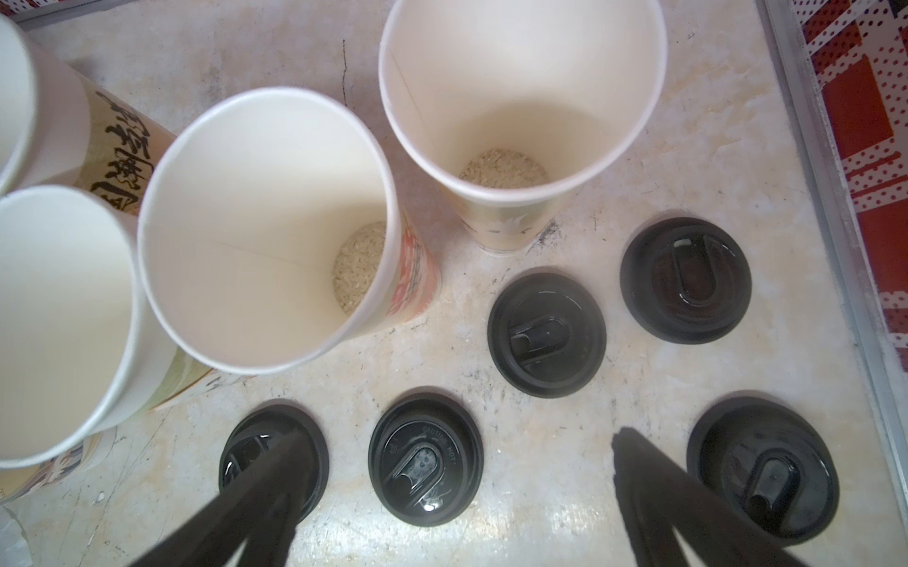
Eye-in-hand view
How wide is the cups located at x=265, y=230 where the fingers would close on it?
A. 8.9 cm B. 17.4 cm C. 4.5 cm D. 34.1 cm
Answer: A
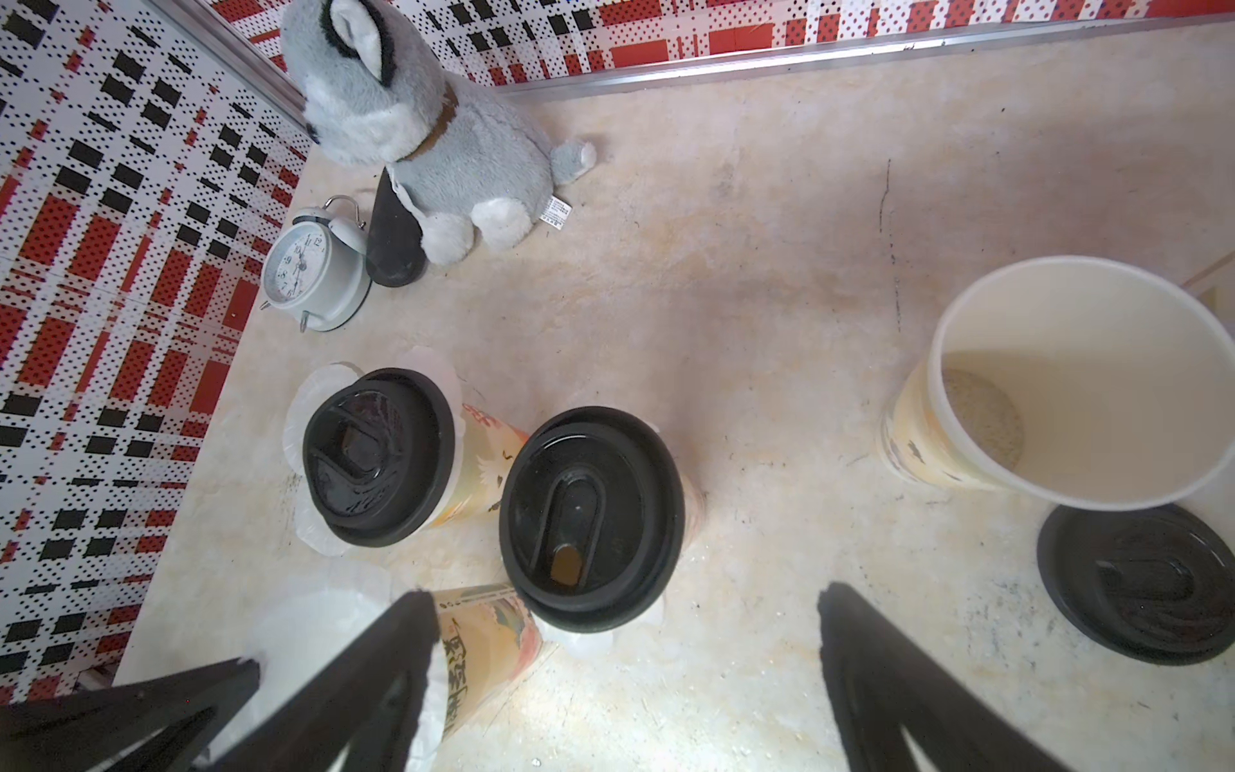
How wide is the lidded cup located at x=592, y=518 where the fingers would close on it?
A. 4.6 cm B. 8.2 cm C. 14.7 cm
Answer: B
